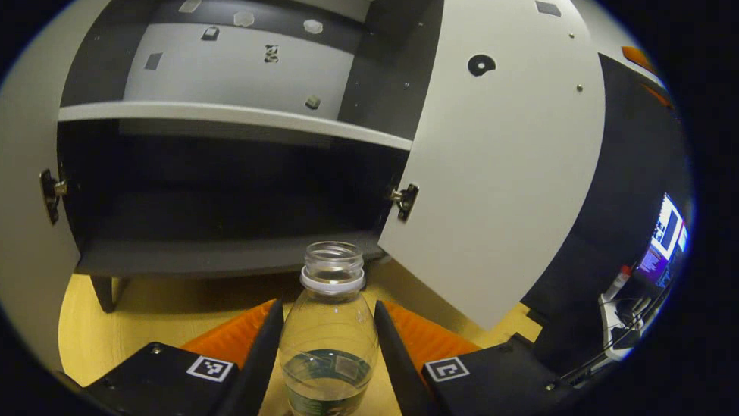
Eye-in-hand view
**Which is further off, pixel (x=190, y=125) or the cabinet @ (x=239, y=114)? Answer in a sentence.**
Between the cabinet @ (x=239, y=114) and pixel (x=190, y=125), the one that lies farther from the camera is pixel (x=190, y=125).

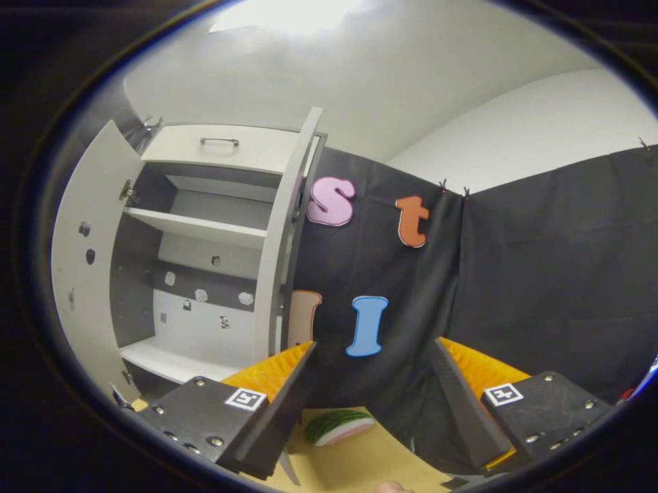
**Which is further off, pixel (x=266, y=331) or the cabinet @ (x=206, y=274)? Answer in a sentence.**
Between the cabinet @ (x=206, y=274) and pixel (x=266, y=331), the one that lies farther from the camera is the cabinet @ (x=206, y=274).

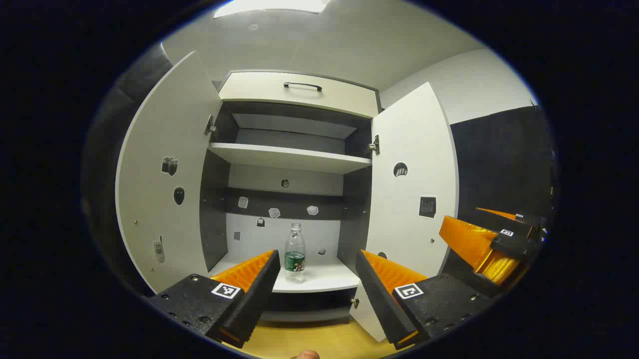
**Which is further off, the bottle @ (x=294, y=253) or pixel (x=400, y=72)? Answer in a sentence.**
Between pixel (x=400, y=72) and the bottle @ (x=294, y=253), the one that lies farther from the camera is pixel (x=400, y=72).

